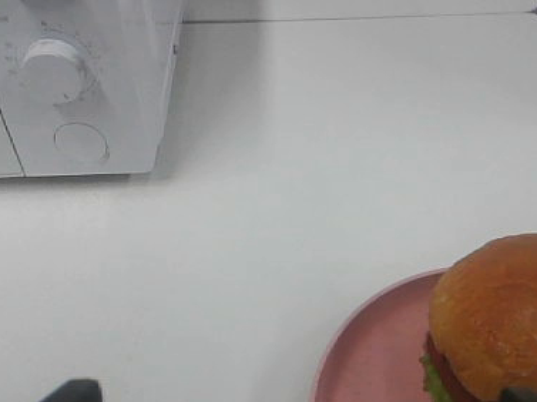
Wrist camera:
the round button @ column 80, row 141 width across ... 3.4 cm
distance the round button @ column 80, row 141 to the burger @ column 536, row 312 ... 32.4 cm
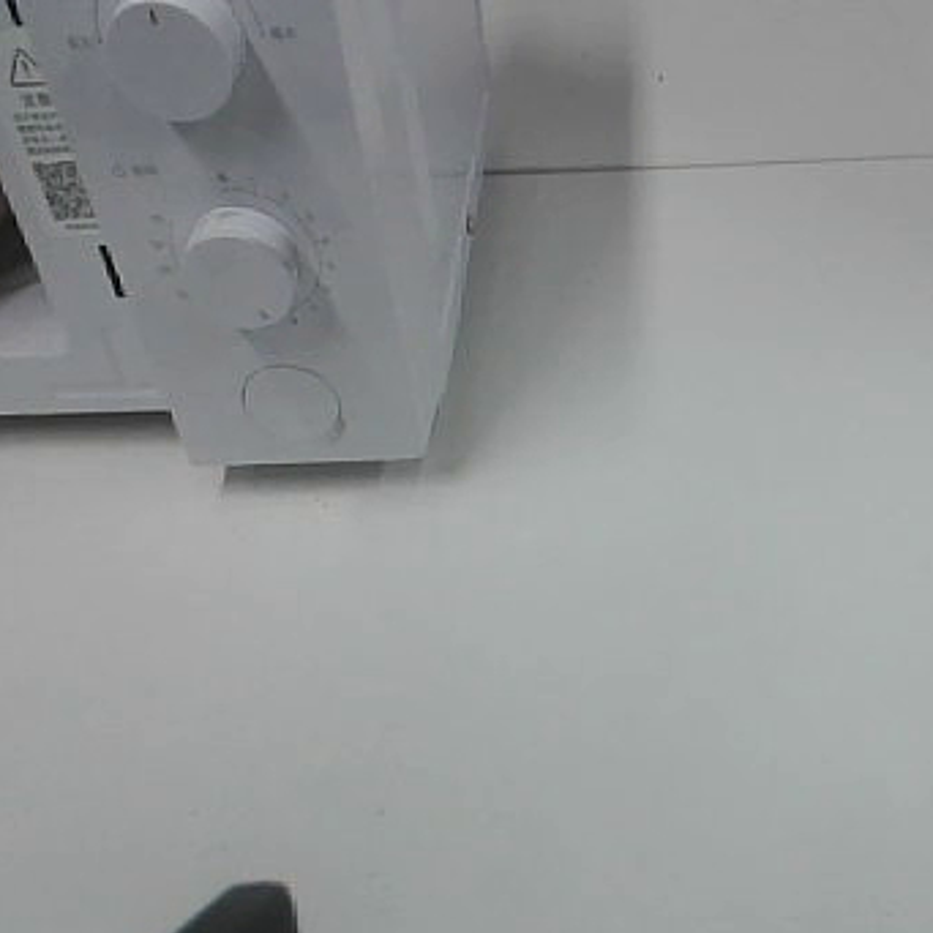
distance the round button @ column 293, row 402 to the knob @ column 175, row 53 ... 13.7 cm
